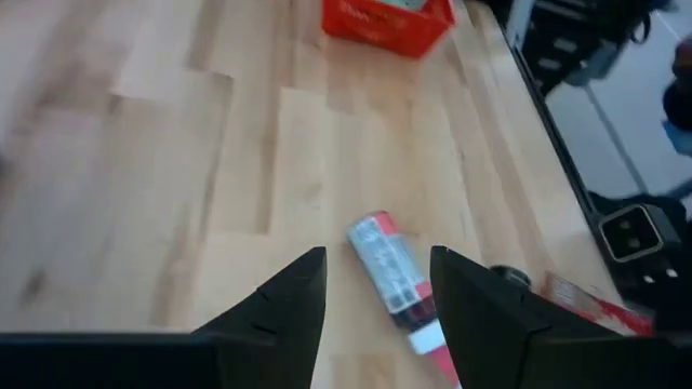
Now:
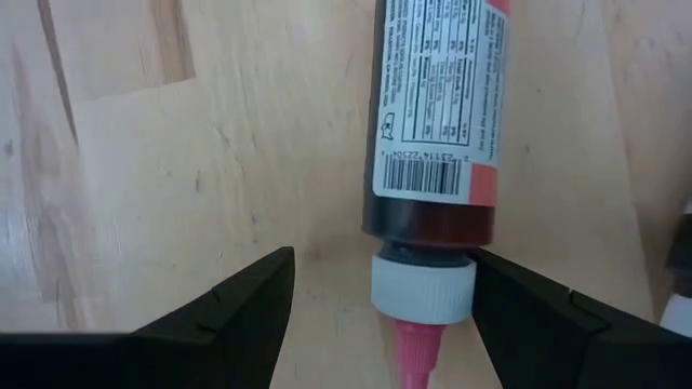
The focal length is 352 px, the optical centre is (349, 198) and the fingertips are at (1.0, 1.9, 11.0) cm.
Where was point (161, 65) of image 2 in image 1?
[256, 219]
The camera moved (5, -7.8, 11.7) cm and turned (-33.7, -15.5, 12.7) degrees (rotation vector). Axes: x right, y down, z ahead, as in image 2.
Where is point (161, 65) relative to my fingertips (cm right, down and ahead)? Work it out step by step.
In image 1: (256, 219)
Lens distortion: small
Without the rotation = (256, 219) rotated by (33.7, 15.5, -12.7) degrees = (332, 9)
Parallax in x = 332 - 161 = 171 px
Pixels from centre = 332 - 349 = -17 px
Depth = (focal length · move right - pixels from centre · move ahead) / parallax = (352 · 5 - (-17) · 11.7) / 171 = (1760 - (-198.9)) / 171 = 1958.9 / 171 = 11.5 cm
Right of the camera = (x - centre x) · depth / focal length = (161 - 349) · 11.5 / 352 = -6.1 cm
Down from the camera = (y - centre y) · depth / focal length = (65 - 198) · 11.5 / 352 = -4.3 cm
From the fingertips = (right, down, depth) - fingertips = (-6.1, -4.3, 11.5) - (1.0, 1.9, 11.0) = (-7.1, -6.2, 0.5) cm
Between the fingers? no
